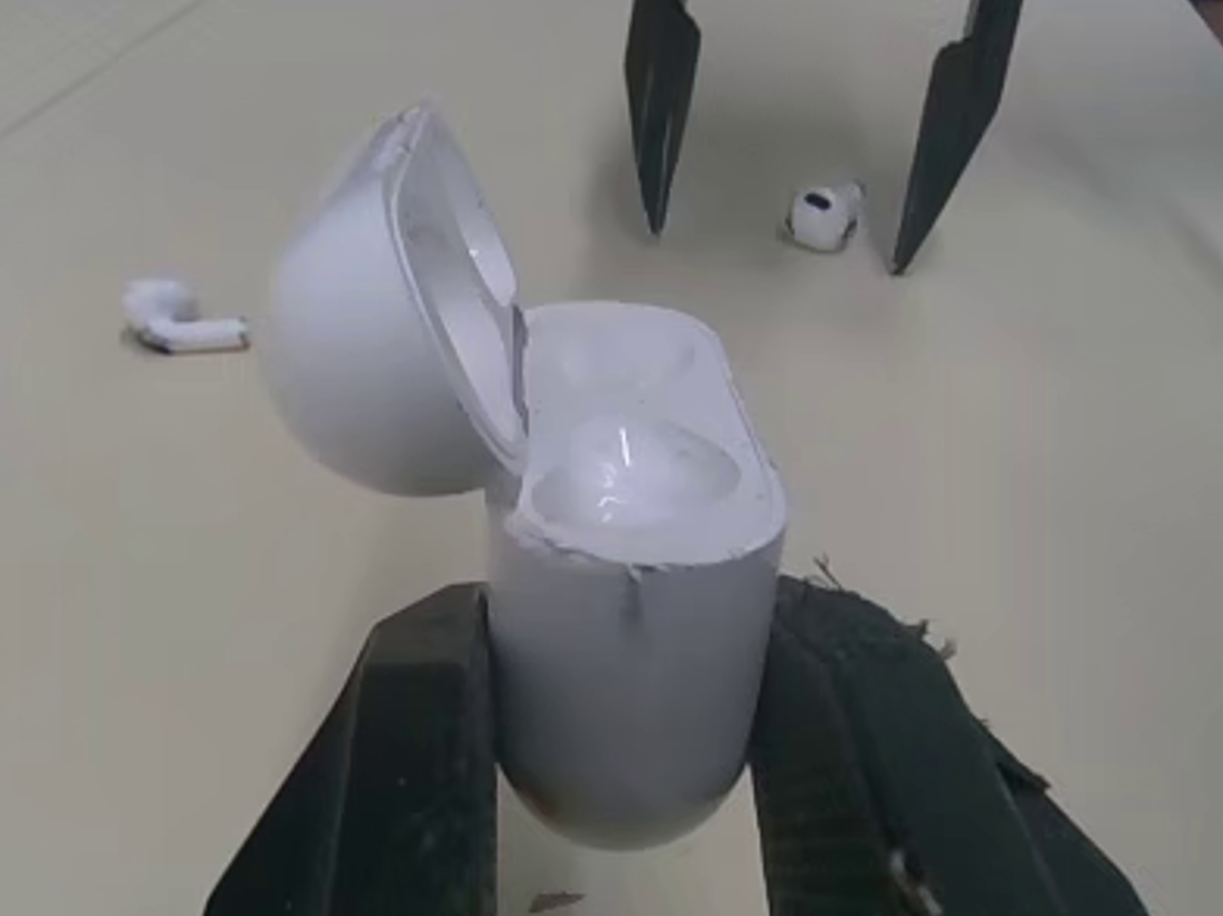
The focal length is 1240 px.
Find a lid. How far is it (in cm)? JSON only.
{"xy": [389, 332], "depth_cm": 7.7}
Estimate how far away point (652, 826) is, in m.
0.088
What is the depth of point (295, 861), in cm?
6.7
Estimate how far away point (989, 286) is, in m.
0.296
